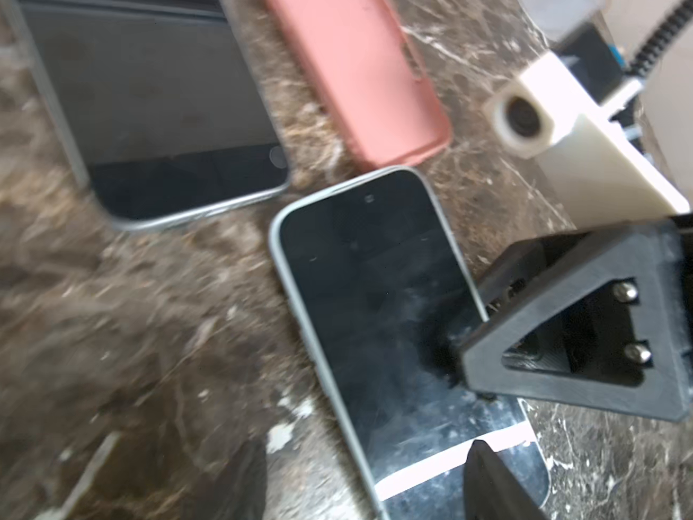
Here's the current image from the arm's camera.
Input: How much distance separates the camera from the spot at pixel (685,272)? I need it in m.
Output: Roughly 0.124 meters.
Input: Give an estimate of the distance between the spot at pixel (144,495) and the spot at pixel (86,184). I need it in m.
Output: Roughly 0.086 meters.
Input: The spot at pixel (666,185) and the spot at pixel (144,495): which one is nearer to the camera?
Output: The spot at pixel (144,495).
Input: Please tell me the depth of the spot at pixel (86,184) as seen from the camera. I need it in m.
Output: Roughly 0.110 meters.
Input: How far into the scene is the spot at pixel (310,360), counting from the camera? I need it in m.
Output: Roughly 0.139 meters.
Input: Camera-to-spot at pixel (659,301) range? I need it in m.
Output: Roughly 0.120 meters.
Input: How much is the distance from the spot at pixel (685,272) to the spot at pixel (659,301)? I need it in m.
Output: Roughly 0.017 meters.
